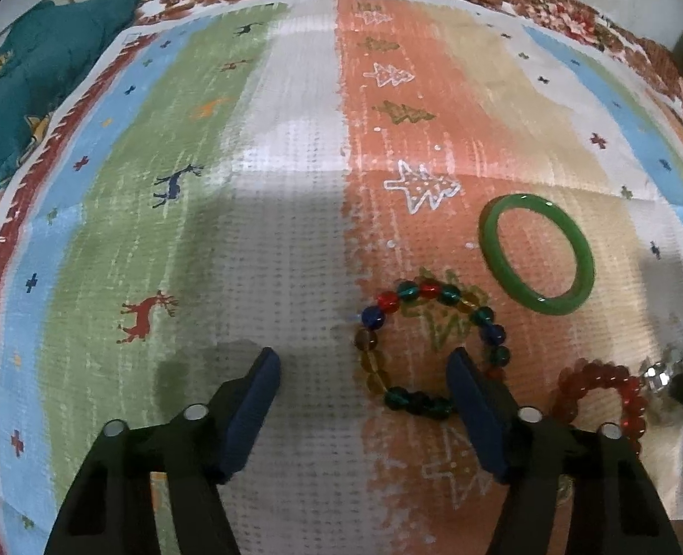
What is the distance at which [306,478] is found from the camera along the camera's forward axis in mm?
97

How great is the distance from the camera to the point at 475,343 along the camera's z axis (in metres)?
0.122

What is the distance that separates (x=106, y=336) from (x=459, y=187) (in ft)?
0.675

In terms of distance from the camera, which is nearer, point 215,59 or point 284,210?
point 284,210

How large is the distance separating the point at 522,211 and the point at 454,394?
4.54 inches

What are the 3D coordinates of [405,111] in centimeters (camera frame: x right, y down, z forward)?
(4.3, -11.5, 18.6)

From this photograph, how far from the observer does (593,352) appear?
0.116m

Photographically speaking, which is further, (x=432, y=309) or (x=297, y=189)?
(x=297, y=189)

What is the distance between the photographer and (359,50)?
230 mm

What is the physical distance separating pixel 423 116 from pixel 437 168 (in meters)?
0.053

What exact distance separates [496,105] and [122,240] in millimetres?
286

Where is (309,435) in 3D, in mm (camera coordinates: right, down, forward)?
(-13, 60, 105)

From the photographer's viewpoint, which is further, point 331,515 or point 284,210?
point 284,210

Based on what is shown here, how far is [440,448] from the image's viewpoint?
4.04 inches

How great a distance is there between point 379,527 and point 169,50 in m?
0.485

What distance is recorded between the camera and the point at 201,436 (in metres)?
0.068

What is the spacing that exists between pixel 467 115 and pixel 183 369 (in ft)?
0.780

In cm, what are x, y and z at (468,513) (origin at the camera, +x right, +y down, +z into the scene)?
(4.9, 9.6, 8.9)

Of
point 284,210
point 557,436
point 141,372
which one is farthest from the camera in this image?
point 284,210

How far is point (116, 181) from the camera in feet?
0.540

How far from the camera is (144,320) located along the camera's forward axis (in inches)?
4.86

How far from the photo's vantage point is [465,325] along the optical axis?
125mm

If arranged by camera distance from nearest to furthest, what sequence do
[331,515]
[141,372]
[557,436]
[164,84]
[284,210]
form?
[557,436]
[331,515]
[141,372]
[284,210]
[164,84]
